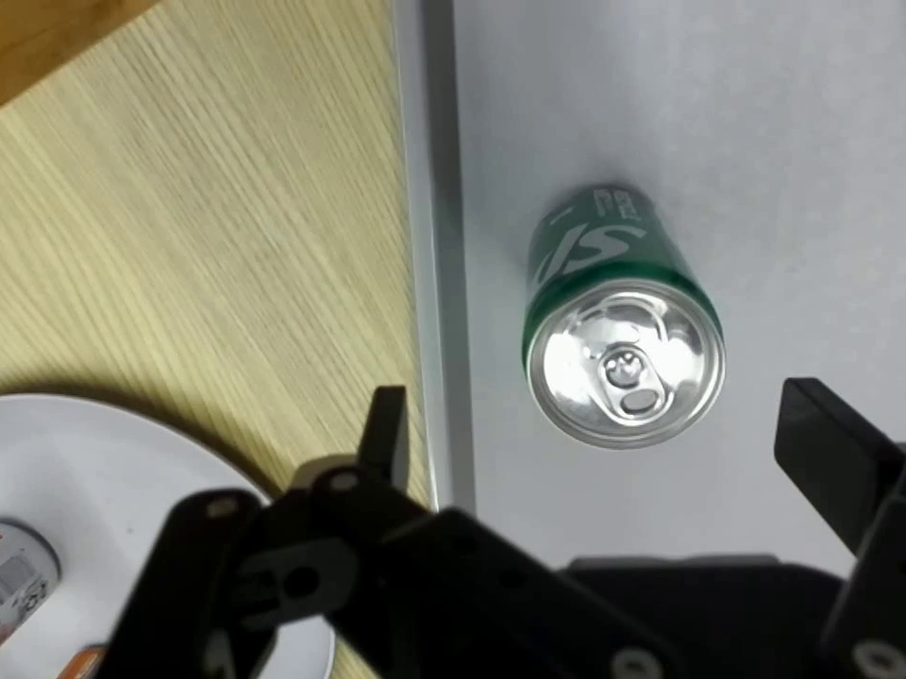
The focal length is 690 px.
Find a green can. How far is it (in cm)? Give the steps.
Location: (623, 328)
Opposite edges: (525, 372), (691, 274)
Size in the image = sqrt((691 - 525)^2 + (372 - 274)^2) = 193 px
Actual size: about 5.3 cm
Distance = focal length * actual size / size in the image = 690 * 5.3 / 193 = 18.9 cm
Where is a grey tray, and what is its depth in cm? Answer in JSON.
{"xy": [832, 135], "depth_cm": 25.6}
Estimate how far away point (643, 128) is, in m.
0.264
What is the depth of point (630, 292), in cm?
18.3
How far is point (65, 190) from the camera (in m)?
0.310
